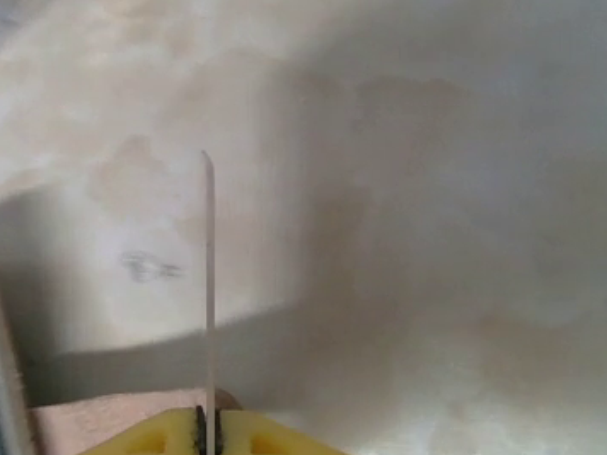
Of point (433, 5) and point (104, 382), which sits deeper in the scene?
point (104, 382)
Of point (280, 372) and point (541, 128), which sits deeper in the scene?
point (280, 372)
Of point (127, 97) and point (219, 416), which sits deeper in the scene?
point (127, 97)
